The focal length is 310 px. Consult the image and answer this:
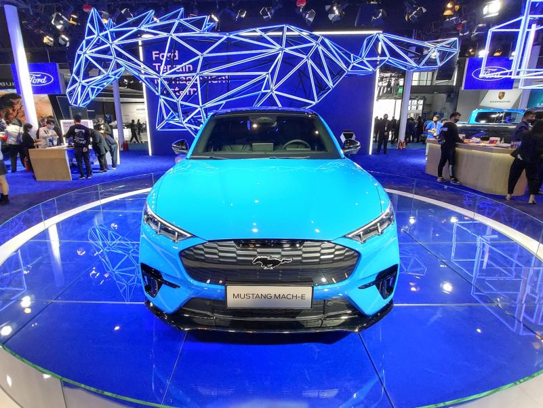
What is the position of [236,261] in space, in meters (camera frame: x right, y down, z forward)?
(-0.17, 0.28, 1.51)

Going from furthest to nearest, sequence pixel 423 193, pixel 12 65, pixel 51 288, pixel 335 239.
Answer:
pixel 12 65 → pixel 423 193 → pixel 51 288 → pixel 335 239

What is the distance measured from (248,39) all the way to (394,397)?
23.8 feet

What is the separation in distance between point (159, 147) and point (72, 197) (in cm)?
686

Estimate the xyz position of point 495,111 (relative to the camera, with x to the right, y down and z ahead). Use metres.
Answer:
(7.12, -2.93, 10.03)

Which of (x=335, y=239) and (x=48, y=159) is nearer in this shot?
(x=335, y=239)

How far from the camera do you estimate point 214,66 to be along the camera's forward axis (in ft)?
30.8

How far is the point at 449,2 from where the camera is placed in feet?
34.6

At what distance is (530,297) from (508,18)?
1244cm

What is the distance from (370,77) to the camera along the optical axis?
10.9 m

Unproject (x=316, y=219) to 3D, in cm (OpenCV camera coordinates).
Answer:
(23, 8, 159)

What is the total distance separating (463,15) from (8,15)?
14.8 m

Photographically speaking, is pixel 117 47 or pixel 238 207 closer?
pixel 238 207

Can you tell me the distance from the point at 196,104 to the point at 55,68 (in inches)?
320

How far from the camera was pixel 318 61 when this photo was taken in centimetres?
880

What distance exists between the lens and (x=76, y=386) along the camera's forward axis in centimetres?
117

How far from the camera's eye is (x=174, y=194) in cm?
186

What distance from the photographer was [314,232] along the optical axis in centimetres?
152

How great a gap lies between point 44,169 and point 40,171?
0.39ft

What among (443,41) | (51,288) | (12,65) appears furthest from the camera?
(12,65)

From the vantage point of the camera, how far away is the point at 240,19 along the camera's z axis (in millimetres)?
11384

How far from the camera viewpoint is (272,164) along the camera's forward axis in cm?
233

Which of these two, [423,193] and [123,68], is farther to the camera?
[123,68]
